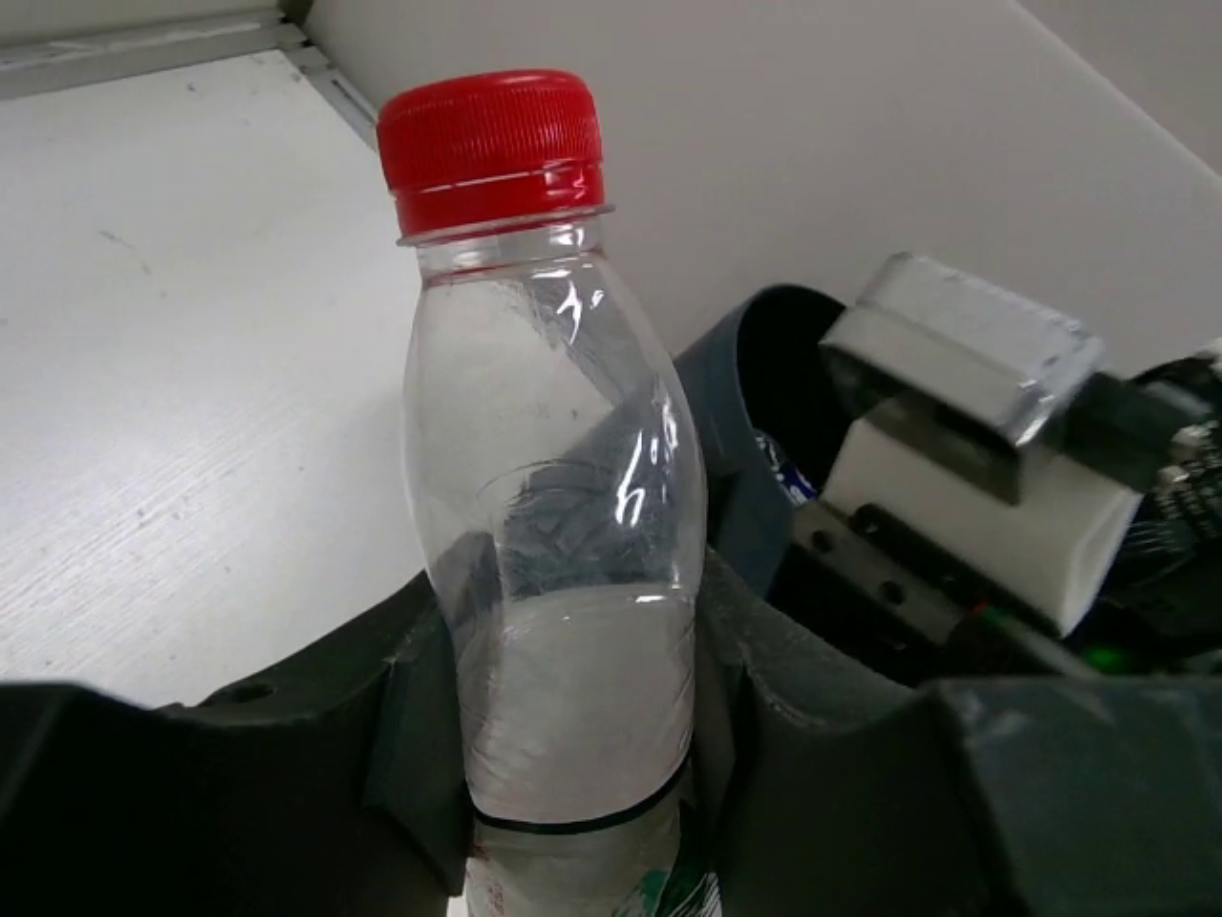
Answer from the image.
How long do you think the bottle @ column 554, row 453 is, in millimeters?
approximately 99 mm
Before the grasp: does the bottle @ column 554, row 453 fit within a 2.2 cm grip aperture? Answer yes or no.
no
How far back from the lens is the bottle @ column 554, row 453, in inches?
approximately 3.9 in
